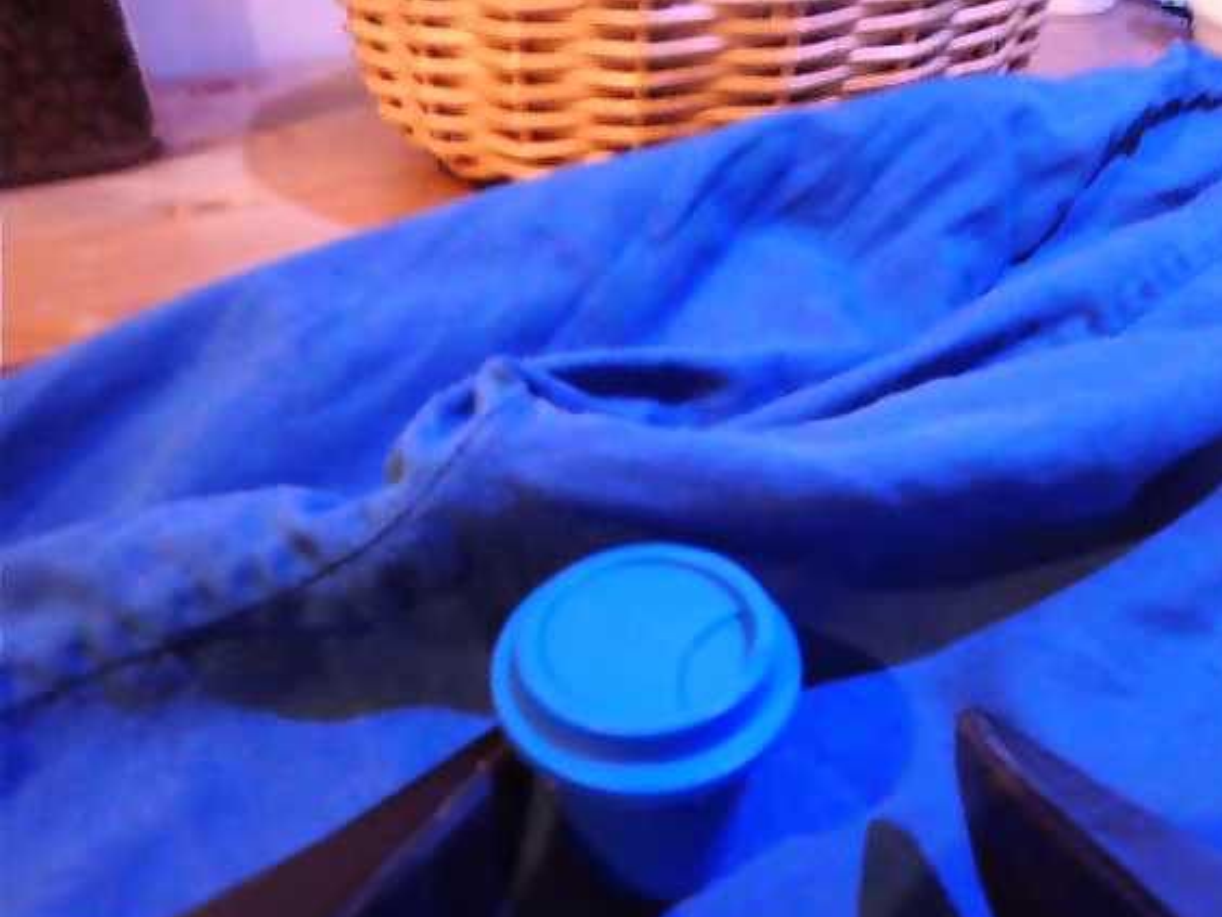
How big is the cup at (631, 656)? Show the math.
Actual size ~ 3.5 cm
Opposite edges: (570, 568), (736, 807)
Size in the image = sqrt((736 - 570)**2 + (807 - 568)**2) = 291 px
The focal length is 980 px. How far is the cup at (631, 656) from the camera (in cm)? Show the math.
Depth = focal length * actual size / size in the image = 980 * 3.5 / 291 = 11.8 cm
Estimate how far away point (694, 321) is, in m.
0.212
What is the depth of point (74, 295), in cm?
25.1
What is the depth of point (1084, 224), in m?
0.277
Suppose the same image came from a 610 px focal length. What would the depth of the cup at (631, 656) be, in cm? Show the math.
Depth = focal length * actual size / size in the image = 610 * 3.5 / 291 = 7.3 cm
